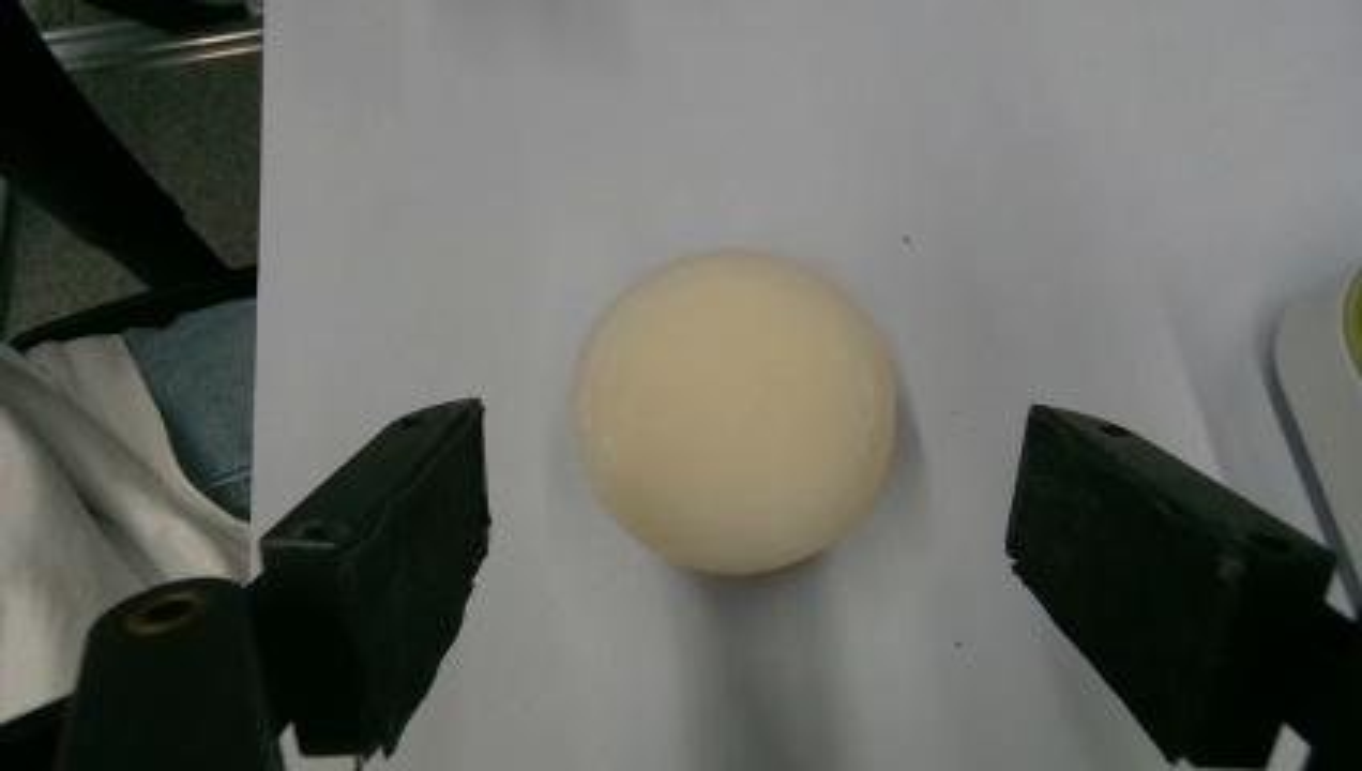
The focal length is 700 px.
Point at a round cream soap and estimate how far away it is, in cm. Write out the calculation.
Position in the image: (734, 432)
Opposite edges: (732, 248), (732, 573)
Size in pixels = 573 - 248 = 325 px
Real size ≈ 6.4 cm
Depth = focal length * real size / size in pixels = 700 * 6.4 / 325 = 13.8 cm
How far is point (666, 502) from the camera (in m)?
0.128
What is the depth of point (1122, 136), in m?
0.182
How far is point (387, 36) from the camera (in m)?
0.210
